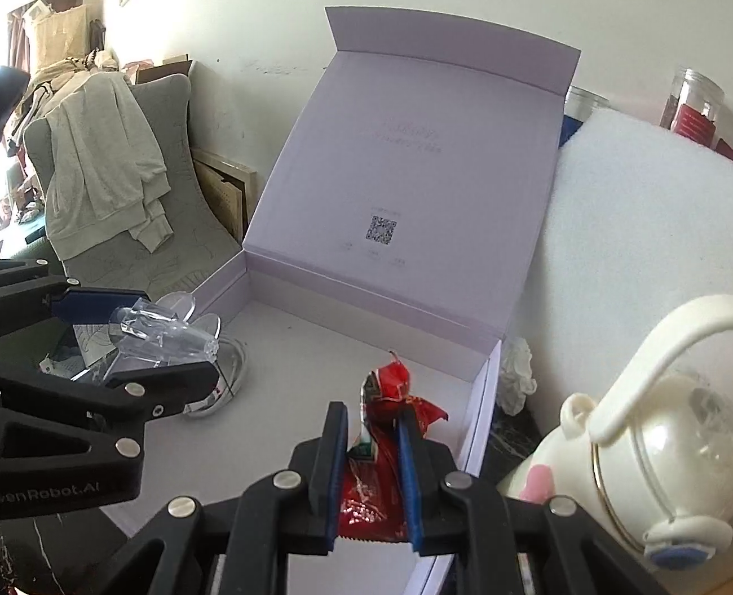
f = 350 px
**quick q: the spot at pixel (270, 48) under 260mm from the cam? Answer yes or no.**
no

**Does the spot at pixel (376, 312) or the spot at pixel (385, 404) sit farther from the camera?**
The spot at pixel (376, 312) is the farther one.

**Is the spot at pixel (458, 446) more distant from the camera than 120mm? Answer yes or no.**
yes

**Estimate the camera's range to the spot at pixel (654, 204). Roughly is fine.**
That's 159mm.

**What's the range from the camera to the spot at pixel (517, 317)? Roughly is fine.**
244mm from the camera.

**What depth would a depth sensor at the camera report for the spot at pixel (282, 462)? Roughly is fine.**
205mm from the camera.

